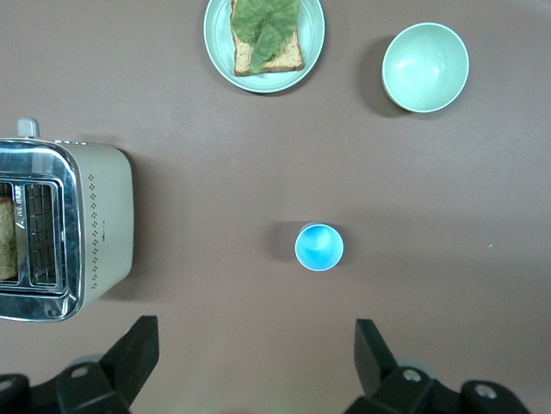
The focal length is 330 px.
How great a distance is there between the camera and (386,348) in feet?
0.41

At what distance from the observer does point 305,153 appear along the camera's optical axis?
59.8 centimetres

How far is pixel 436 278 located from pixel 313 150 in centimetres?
33.3

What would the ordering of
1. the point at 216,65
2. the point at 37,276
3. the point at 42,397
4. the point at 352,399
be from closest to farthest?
the point at 42,397, the point at 37,276, the point at 216,65, the point at 352,399

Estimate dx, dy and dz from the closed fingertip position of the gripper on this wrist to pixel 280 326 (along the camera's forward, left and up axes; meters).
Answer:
(0.482, -0.014, -0.162)

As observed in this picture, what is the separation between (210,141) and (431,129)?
15.50 inches

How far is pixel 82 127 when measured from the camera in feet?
1.96

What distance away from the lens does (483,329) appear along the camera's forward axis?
0.64 meters

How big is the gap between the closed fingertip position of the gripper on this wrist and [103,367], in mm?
72

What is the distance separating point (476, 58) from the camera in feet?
1.87

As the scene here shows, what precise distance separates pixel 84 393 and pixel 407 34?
0.61m

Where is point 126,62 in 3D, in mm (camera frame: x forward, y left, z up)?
(579, 266, 259)

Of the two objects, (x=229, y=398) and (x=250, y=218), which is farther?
(x=229, y=398)

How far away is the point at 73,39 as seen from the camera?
575mm

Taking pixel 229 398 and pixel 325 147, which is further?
pixel 229 398

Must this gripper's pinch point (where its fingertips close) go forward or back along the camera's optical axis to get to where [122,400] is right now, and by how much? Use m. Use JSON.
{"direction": "back", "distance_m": 0.078}

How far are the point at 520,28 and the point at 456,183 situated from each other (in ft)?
0.90

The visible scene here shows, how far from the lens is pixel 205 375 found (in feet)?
2.18

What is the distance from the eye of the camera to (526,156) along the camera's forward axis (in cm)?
59.2

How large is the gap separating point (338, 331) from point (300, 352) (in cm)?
8.5

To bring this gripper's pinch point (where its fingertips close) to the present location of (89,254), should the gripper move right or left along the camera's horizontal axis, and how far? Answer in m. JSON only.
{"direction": "left", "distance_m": 0.255}

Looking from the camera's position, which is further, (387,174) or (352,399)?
(352,399)

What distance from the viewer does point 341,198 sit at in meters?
0.61

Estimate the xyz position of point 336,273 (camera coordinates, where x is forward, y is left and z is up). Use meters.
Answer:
(0.629, -0.109, -0.119)

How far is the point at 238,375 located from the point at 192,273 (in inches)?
8.91

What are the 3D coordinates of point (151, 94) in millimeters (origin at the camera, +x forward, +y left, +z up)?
(587, 225, 205)

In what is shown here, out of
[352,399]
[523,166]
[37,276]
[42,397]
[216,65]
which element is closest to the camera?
[42,397]
